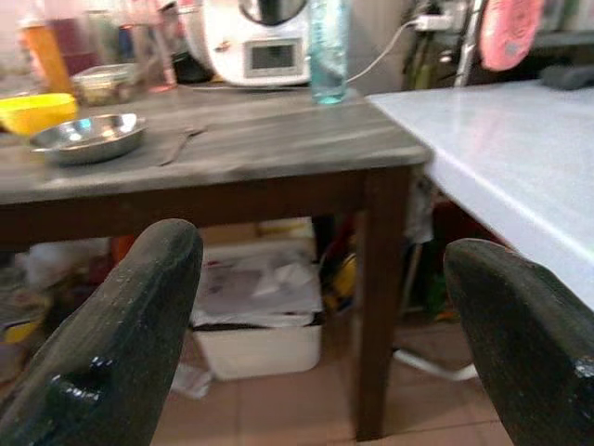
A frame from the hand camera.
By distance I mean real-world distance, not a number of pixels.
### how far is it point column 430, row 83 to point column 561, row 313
Around 96.0 centimeters.

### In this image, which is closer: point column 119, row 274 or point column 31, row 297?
The nearer one is point column 119, row 274.

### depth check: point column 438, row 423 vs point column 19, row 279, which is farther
Looks like point column 19, row 279.

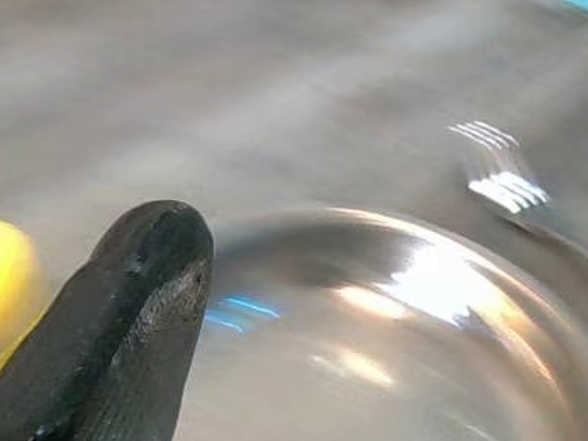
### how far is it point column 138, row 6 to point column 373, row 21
Around 14.5 centimeters.

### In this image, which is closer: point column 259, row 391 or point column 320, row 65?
The nearer one is point column 259, row 391.

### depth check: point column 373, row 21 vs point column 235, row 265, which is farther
Looks like point column 373, row 21.

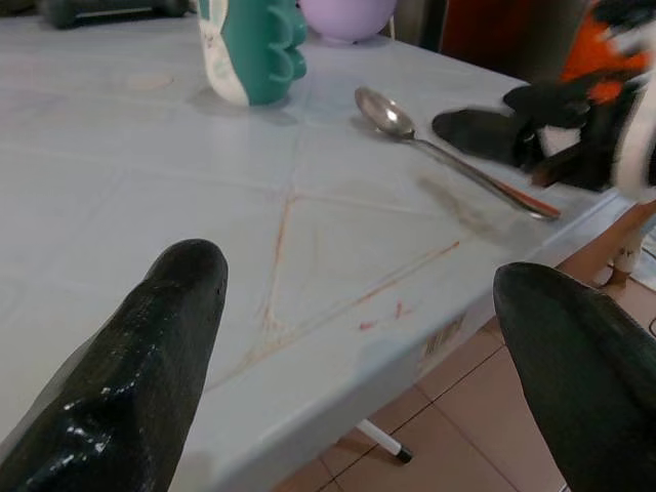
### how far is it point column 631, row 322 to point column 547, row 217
Around 21.8 centimeters.

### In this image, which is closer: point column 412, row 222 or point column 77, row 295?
The nearer one is point column 77, row 295.

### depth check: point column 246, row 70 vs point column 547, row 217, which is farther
Looks like point column 246, row 70.

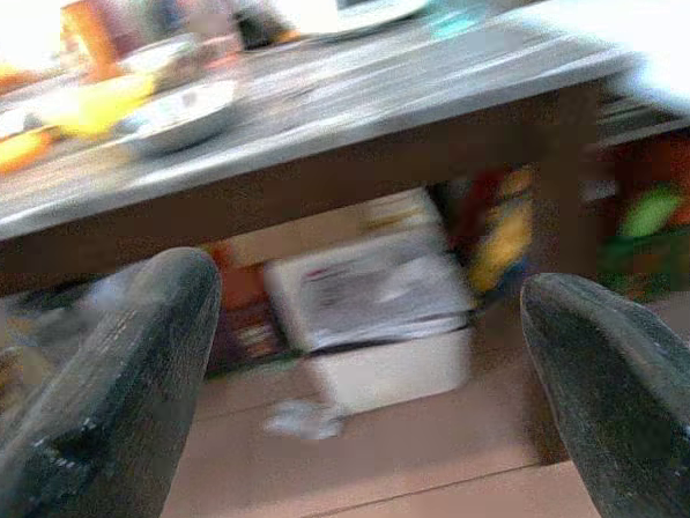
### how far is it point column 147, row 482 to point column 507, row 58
Around 52.4 centimeters.

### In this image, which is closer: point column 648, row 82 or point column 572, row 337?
The nearer one is point column 572, row 337.

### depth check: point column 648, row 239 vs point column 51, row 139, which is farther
Looks like point column 648, row 239.

